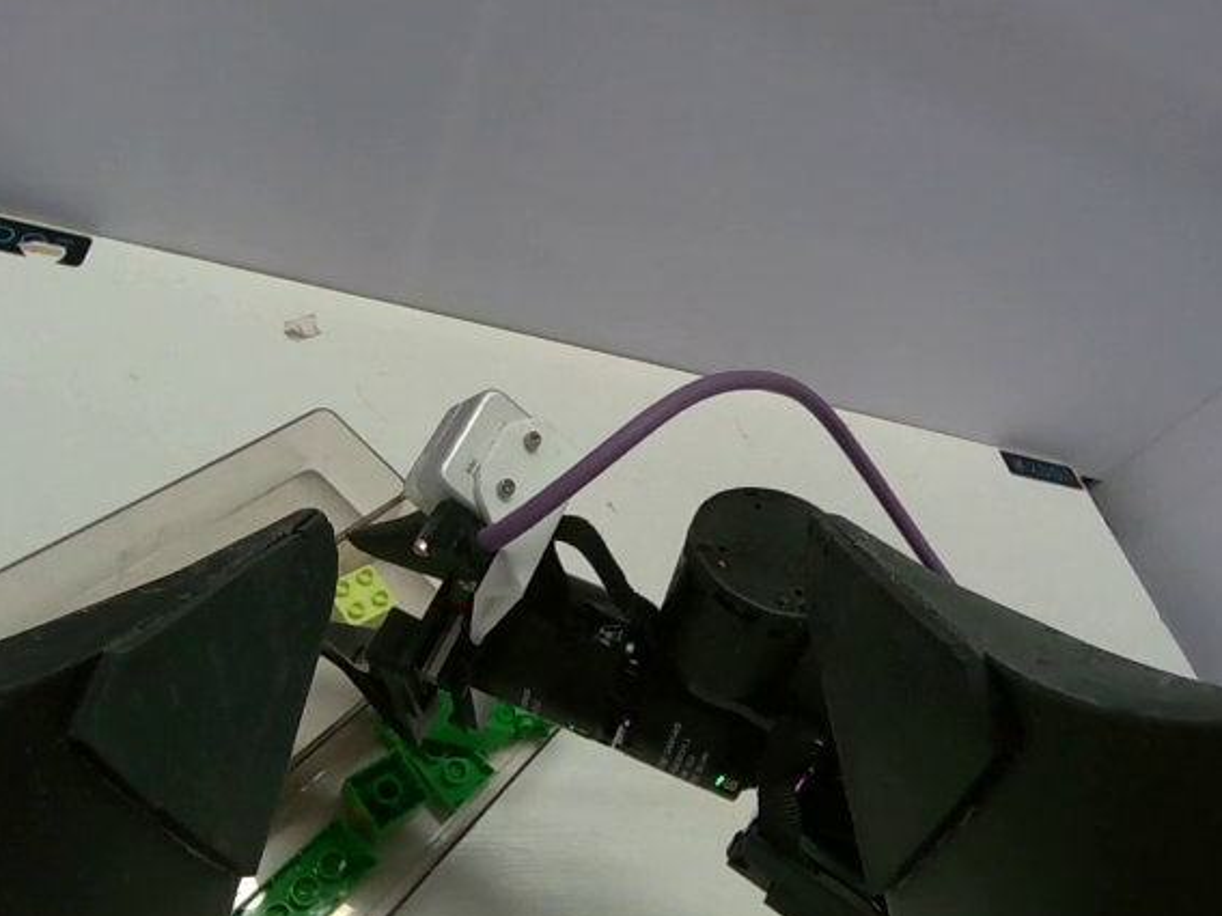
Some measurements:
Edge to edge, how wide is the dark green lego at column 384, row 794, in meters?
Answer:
approximately 0.037 meters
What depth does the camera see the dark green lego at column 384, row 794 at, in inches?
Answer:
approximately 16.9 inches
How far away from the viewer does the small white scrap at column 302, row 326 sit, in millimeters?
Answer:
approximately 635 millimeters
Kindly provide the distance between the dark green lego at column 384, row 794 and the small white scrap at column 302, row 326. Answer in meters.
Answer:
approximately 0.354 meters
